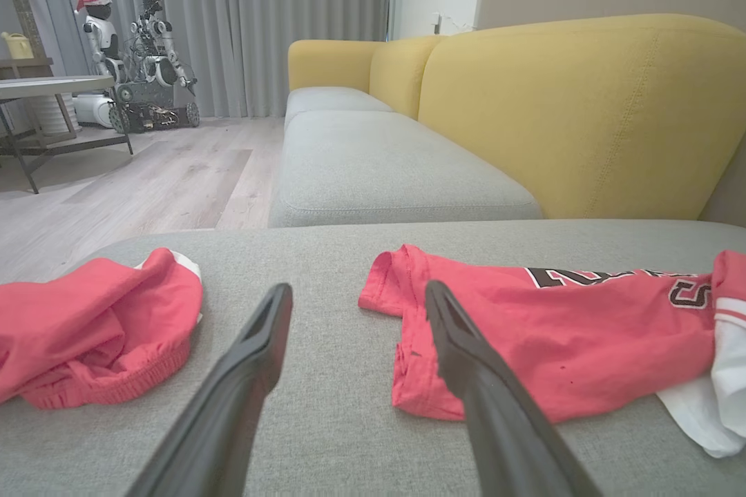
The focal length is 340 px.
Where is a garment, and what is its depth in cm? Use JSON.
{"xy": [69, 342], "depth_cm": 21.0}
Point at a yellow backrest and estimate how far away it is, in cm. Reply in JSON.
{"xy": [600, 104], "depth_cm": 59.7}
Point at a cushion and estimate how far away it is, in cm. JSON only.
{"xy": [373, 170], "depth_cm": 72.4}
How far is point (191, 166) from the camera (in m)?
1.954
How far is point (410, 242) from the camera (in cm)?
42.0
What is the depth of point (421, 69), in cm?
153.4
